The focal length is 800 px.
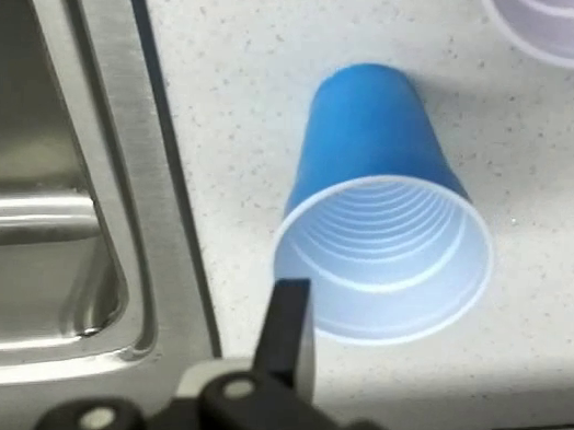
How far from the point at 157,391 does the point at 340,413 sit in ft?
0.420

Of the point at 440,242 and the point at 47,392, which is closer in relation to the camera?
the point at 440,242

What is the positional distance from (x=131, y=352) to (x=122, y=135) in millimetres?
165

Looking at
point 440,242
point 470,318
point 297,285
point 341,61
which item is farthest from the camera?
point 470,318

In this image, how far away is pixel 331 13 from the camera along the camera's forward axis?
379 millimetres

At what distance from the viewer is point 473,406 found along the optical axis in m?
0.564

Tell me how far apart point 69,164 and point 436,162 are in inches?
11.24

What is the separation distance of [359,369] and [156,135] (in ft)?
0.727

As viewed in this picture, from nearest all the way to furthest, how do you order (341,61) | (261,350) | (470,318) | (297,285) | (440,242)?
(261,350), (297,285), (440,242), (341,61), (470,318)

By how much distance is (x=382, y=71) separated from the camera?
387mm

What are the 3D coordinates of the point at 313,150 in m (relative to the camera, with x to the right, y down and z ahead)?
(0.012, -0.027, 0.337)

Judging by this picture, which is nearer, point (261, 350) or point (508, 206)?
point (261, 350)

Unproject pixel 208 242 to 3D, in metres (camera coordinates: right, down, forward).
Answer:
(-0.044, 0.016, 0.471)

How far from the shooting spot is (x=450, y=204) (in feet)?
1.110

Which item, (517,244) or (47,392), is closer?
(517,244)

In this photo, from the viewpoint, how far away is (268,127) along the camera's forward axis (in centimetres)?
42.1

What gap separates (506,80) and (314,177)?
0.142 meters

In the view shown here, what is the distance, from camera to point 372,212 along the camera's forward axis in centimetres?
37.1

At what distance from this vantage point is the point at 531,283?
19.21 inches

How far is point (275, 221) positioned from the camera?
0.461 metres

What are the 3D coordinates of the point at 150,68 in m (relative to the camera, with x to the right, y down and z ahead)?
(-0.065, -0.071, 0.398)

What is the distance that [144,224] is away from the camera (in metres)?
0.457

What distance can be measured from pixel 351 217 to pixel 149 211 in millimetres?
131
